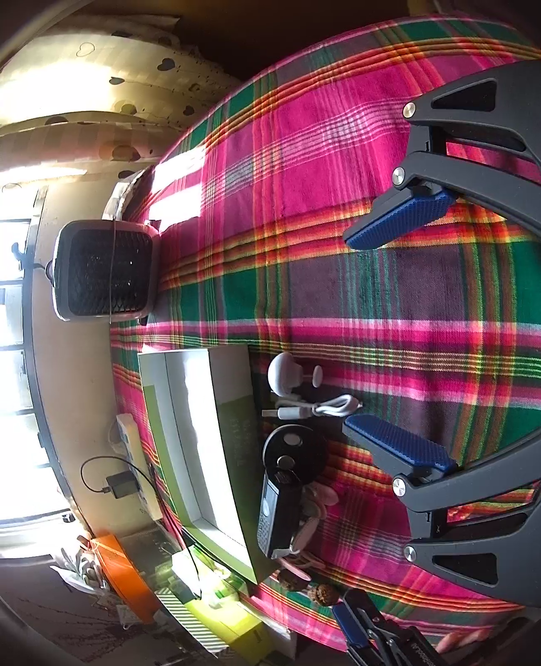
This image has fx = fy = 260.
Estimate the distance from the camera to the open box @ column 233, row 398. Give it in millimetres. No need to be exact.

~173 mm

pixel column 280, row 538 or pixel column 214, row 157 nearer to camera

Pixel column 280, row 538

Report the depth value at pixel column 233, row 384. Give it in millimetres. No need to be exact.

~175 mm

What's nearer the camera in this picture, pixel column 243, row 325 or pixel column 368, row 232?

Pixel column 368, row 232

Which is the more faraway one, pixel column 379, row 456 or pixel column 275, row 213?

Pixel column 275, row 213

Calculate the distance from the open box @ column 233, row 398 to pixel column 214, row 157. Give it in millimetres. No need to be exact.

~229 mm

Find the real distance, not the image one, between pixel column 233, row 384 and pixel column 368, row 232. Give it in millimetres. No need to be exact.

~130 mm

